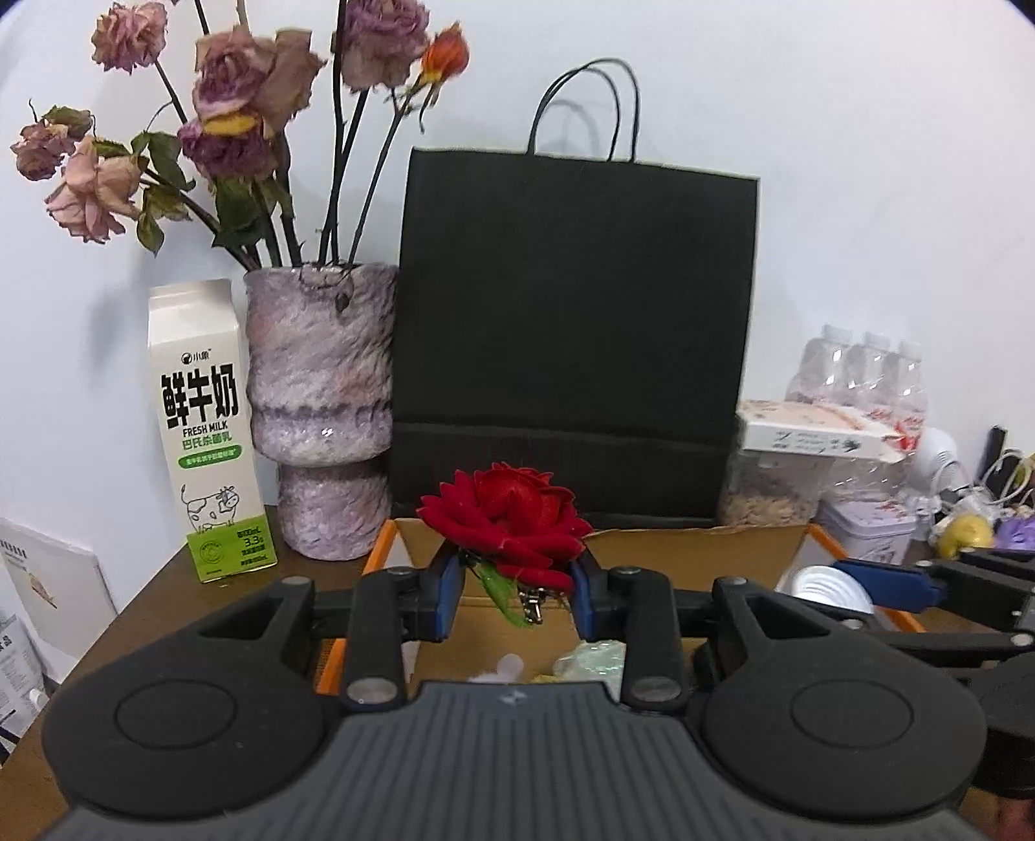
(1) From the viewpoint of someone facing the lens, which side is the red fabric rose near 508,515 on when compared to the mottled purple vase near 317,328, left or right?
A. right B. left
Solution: B
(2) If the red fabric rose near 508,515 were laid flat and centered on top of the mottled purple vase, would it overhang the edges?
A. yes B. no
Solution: B
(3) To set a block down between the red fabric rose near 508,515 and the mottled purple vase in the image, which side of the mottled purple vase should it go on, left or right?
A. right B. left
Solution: A
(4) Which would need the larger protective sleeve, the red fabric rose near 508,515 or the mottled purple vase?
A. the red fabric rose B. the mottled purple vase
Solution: B
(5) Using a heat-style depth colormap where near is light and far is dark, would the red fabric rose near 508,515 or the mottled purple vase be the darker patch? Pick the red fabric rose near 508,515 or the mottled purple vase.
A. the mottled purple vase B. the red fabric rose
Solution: A
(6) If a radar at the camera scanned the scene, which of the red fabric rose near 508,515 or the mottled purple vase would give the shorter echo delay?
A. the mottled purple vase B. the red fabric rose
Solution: B
